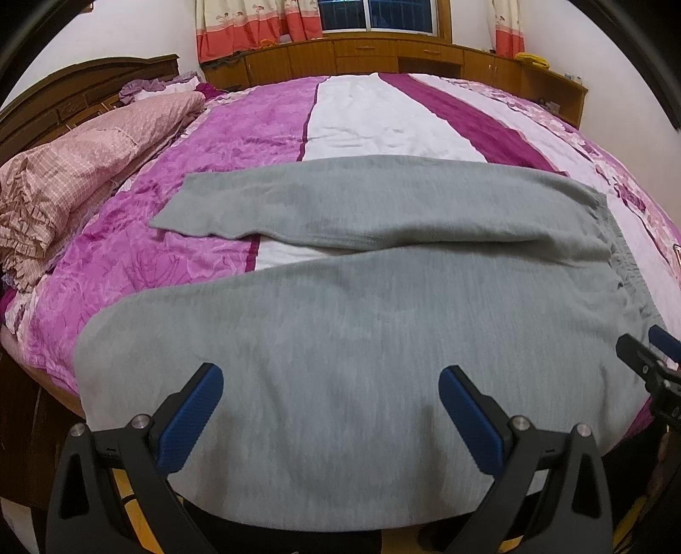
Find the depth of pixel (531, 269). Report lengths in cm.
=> Estimated at 17.0 cm.
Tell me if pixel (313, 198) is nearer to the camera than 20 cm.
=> No
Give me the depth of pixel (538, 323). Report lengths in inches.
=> That's 5.6 in.
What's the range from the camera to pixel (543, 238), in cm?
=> I'd estimate 16.5 cm.
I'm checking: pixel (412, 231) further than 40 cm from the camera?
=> No
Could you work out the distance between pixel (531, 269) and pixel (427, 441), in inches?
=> That's roughly 6.4 in.
